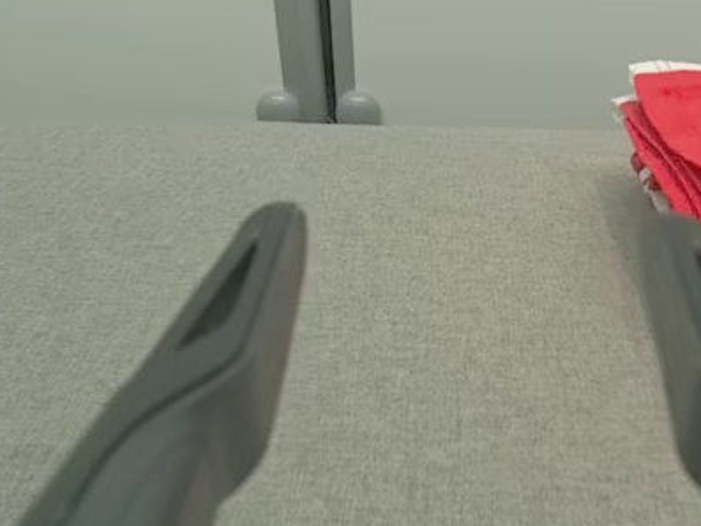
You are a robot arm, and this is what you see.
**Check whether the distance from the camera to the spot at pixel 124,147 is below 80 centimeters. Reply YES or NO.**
YES.

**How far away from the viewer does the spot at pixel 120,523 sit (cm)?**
7.3 centimeters.

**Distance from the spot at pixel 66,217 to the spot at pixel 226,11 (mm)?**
385 millimeters.

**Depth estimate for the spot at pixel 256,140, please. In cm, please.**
46.1 centimeters.

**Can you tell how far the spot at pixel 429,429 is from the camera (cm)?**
28.3 centimeters.

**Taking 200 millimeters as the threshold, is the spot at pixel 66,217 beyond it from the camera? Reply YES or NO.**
YES.

